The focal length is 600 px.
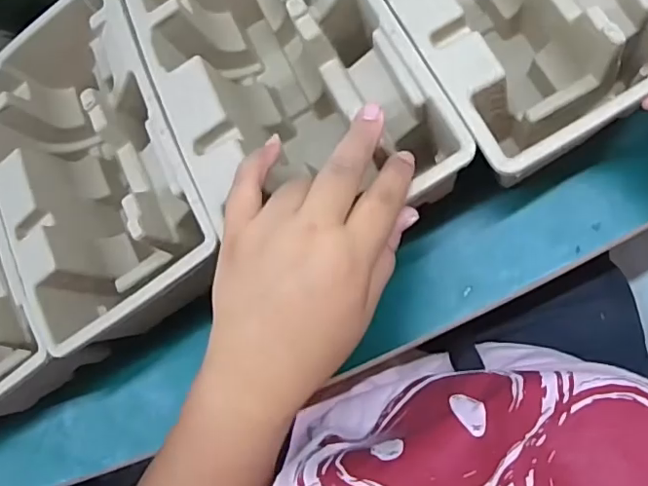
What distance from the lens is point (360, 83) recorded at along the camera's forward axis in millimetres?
351

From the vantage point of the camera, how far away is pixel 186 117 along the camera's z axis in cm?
33.9

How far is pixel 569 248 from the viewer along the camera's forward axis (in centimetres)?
37.8

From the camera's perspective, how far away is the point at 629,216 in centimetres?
37.2

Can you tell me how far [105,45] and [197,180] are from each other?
13.6 centimetres

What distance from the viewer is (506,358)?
48.7cm

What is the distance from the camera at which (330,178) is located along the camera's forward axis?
279 millimetres

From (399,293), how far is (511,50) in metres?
0.193

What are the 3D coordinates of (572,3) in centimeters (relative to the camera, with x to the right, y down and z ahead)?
(14.6, -14.4, 31.7)

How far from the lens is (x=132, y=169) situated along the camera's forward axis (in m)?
0.379

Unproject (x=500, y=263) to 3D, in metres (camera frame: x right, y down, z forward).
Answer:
(0.118, 0.015, 0.389)

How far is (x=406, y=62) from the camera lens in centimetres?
31.2

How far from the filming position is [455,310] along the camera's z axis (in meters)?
0.391

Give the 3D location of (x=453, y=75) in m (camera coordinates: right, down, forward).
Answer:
(0.067, -0.088, 0.301)
